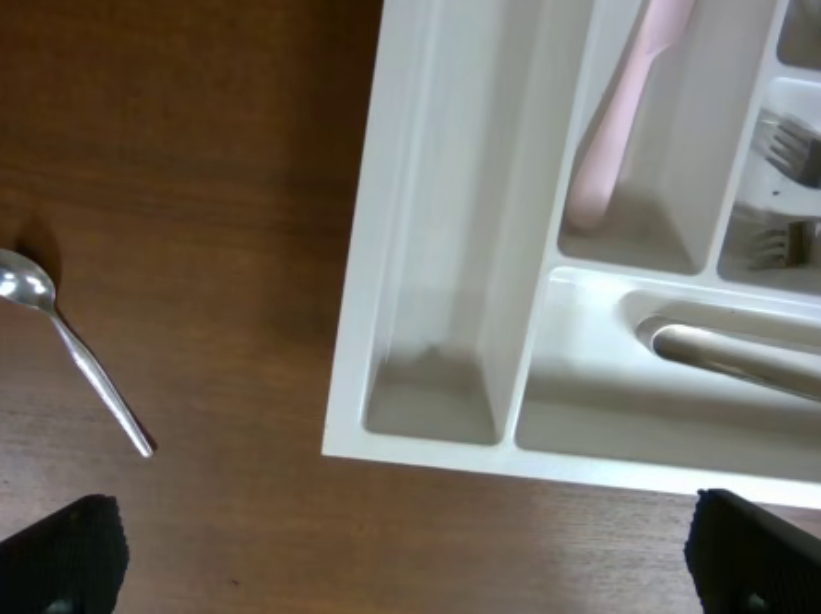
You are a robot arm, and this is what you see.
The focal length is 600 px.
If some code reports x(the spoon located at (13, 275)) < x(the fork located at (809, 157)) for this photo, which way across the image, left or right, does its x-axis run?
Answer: Right
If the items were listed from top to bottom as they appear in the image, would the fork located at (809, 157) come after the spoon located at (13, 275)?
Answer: No
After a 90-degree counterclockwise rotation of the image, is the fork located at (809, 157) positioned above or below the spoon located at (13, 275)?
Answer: Above
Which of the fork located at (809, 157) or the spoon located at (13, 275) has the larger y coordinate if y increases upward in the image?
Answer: The fork
